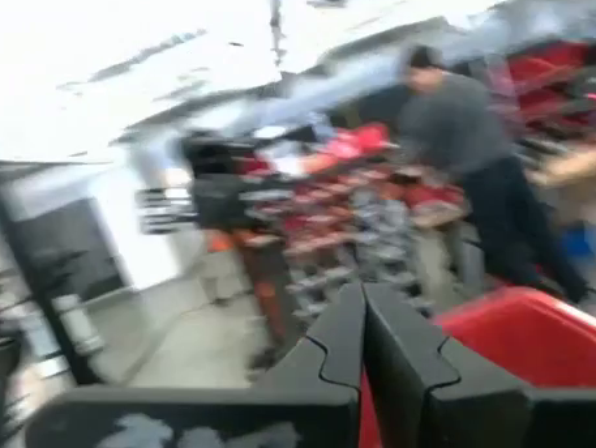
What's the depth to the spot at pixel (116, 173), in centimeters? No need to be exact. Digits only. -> 550
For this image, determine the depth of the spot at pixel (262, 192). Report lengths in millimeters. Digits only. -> 544
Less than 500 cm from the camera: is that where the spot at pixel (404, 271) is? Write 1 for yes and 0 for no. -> 1
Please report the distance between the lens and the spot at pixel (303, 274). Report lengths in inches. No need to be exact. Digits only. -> 97
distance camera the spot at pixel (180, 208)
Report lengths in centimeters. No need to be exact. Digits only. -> 52
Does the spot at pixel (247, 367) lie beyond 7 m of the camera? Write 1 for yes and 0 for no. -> 0
